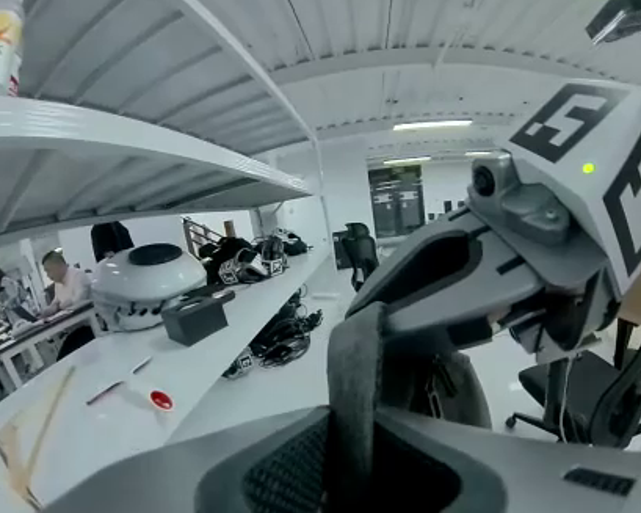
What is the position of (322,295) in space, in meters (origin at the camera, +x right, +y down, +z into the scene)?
(0.011, 0.335, 2.003)

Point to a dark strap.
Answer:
(353, 363)

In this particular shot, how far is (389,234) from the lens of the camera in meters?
6.354

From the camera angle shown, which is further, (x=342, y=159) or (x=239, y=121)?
(x=342, y=159)

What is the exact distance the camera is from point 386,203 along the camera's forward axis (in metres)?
6.245

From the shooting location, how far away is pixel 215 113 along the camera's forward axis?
1.136m

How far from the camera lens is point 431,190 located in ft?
19.654

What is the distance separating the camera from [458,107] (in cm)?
348.8

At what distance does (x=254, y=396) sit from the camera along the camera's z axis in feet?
2.625

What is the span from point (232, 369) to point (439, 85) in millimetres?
4054

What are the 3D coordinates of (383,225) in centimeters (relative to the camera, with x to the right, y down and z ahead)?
(169.3, -88.4, 634.3)

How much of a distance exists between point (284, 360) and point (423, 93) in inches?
157.32

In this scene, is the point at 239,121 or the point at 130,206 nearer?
the point at 130,206

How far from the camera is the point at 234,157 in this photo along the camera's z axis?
2.091 ft

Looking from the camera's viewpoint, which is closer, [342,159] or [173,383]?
[173,383]

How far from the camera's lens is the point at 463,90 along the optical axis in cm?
288.3

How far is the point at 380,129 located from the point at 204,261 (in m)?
4.410

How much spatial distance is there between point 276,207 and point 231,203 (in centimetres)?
69.6
